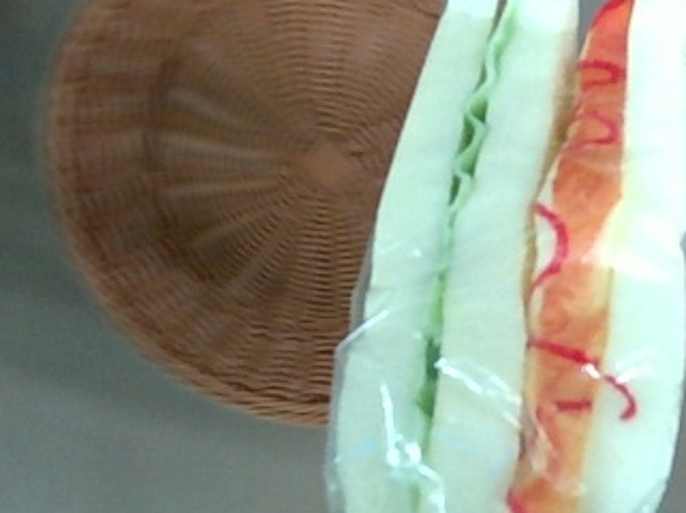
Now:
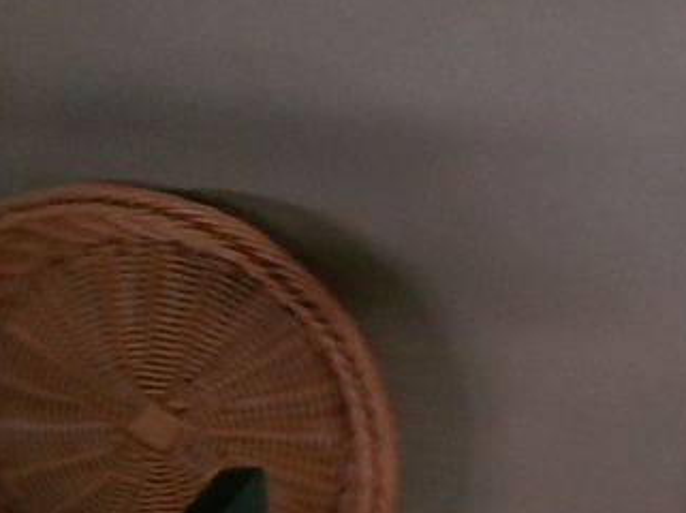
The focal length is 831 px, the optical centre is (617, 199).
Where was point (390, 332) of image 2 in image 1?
hidden
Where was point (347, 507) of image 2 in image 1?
hidden
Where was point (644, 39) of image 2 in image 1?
out of view
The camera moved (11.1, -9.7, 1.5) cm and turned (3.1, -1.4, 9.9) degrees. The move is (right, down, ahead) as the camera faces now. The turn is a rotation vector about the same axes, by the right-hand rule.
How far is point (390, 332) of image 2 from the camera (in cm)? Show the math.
Same point in image 1: hidden, so can't triangulate
Estimated depth: about 48.7 cm
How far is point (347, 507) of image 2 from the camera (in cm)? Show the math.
Same point in image 1: hidden, so can't triangulate
Estimated depth: about 47.9 cm
